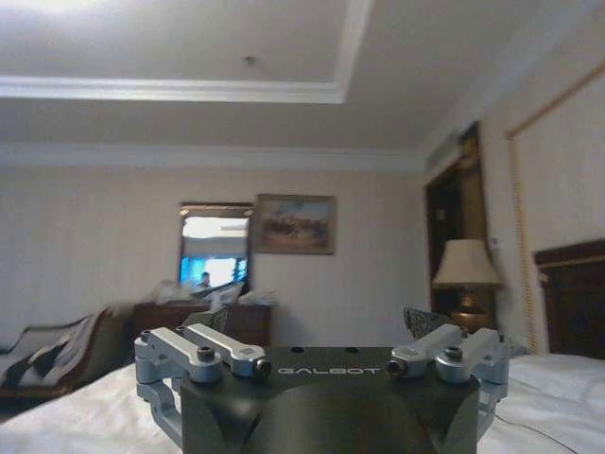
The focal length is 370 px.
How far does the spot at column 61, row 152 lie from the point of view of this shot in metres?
3.93
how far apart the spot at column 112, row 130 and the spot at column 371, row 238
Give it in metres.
2.78
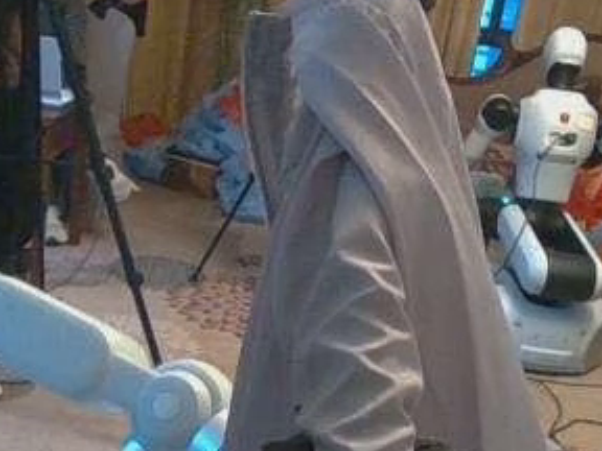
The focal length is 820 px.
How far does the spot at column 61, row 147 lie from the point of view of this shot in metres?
2.92
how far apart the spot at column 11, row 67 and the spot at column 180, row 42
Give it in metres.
3.22
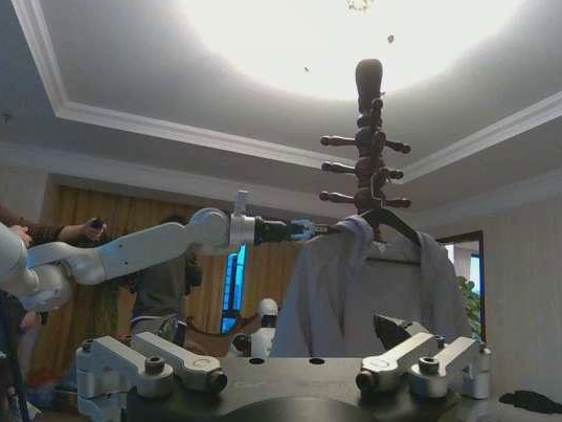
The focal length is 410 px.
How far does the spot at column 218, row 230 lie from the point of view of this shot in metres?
0.90
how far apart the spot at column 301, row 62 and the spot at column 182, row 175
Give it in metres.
2.43
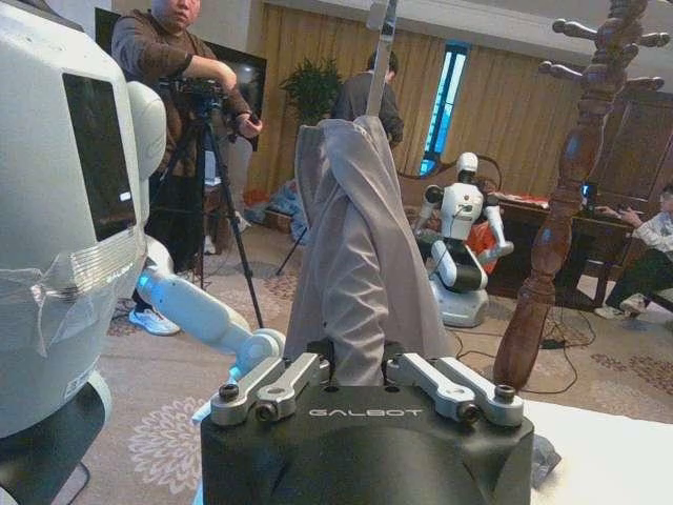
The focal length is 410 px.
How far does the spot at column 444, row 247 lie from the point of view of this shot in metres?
2.83
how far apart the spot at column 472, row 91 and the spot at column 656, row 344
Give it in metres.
3.25
